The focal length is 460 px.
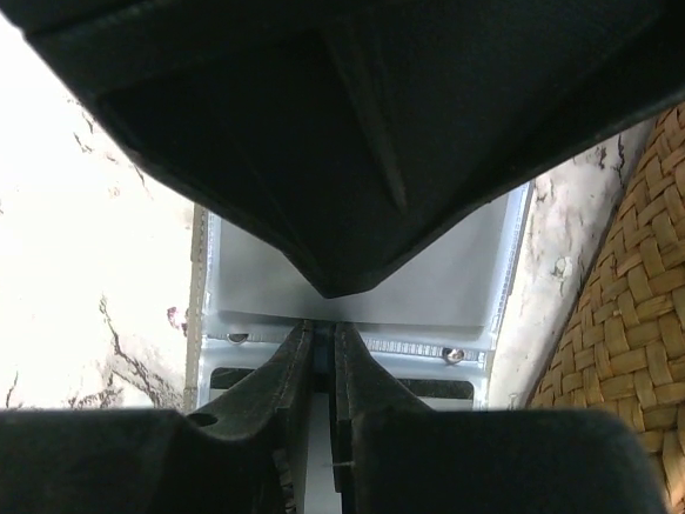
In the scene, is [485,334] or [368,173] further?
[485,334]

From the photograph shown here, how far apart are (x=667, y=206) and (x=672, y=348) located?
0.130 feet

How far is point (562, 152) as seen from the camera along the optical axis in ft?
0.20

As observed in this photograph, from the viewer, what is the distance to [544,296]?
0.16 meters

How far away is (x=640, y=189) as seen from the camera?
0.14 meters

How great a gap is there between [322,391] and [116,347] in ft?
0.23

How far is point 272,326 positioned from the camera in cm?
14.6

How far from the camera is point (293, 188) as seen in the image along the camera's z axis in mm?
70

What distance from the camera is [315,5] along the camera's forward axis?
34 mm

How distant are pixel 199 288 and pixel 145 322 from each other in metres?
0.02

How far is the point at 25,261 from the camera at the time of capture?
143mm

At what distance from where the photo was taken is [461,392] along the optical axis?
15.7 centimetres

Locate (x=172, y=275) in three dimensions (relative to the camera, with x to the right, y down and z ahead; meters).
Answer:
(-0.054, 0.006, 0.147)

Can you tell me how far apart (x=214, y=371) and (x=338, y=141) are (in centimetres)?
11.1

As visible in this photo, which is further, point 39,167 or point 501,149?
point 39,167

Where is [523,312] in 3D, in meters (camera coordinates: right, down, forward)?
(0.063, 0.019, 0.159)

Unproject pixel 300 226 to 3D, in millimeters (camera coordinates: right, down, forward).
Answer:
(-7, -5, 79)

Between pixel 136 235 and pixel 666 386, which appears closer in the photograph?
pixel 666 386

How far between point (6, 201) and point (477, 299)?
14.9 cm

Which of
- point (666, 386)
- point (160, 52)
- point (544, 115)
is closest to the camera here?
point (160, 52)

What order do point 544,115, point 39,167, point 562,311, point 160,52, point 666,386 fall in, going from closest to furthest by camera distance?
point 160,52, point 544,115, point 666,386, point 39,167, point 562,311

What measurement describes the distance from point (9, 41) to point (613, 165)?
0.620 ft

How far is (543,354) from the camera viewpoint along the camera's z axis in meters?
0.16
